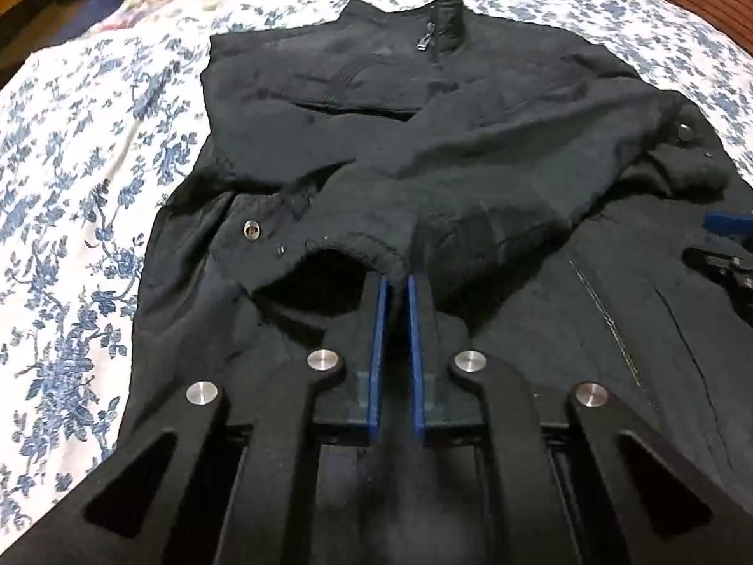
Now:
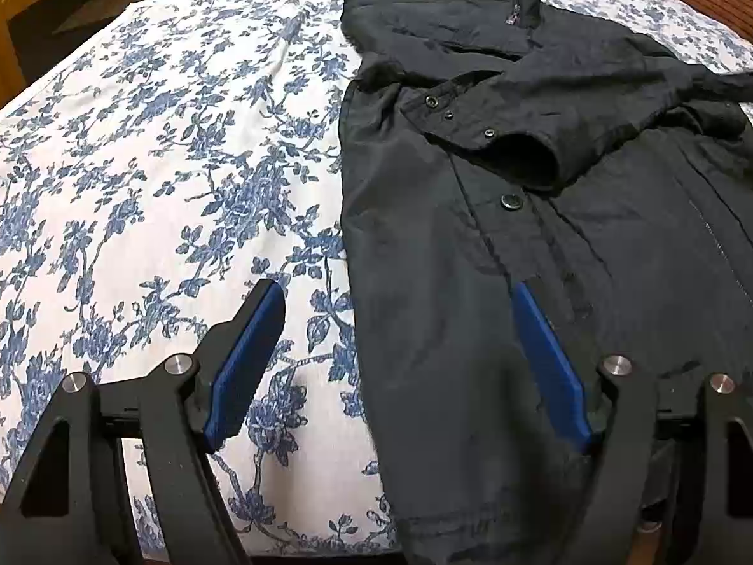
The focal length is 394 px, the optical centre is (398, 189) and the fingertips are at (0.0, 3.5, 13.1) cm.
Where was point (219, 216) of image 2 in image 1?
[38, 403]
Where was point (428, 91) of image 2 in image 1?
[262, 203]
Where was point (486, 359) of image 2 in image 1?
out of view
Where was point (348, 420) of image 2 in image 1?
out of view
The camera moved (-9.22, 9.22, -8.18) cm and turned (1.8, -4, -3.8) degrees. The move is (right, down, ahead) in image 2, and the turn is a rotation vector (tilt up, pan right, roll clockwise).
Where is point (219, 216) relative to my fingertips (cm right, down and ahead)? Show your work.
In image 1: (38, 403)
Lens distortion: too large to triangulate
Depth by eye: about 21.1 cm
Right of the camera: about -10.4 cm
Down from the camera: about 1.6 cm
From the fingertips = (right, down, depth) - fingertips = (-10.4, 1.6, 21.1) - (0.0, 3.5, 13.1) = (-10.4, -1.9, 8.0) cm
Would the fingertips close on that exact spot? no
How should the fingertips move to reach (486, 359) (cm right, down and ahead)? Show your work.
In image 1: out of view, so can't triangulate
Depth by eye: about 13.6 cm
Right of the camera: about 3.3 cm
Down from the camera: about 6.4 cm
From the fingertips = (right, down, depth) - fingertips = (3.3, 6.4, 13.6) - (0.0, 3.5, 13.1) = (3.3, 2.9, 0.5) cm
Would the fingertips close on that exact spot? no
